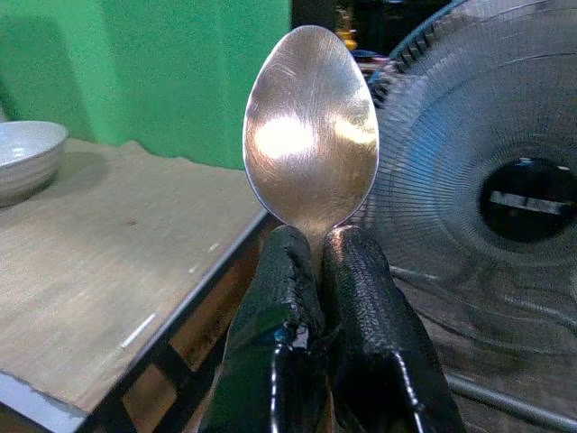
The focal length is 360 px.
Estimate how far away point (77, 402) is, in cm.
21.2
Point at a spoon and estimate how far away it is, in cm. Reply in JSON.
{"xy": [310, 136], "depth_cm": 11.6}
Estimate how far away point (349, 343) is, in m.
0.06
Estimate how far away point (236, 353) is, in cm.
6.0
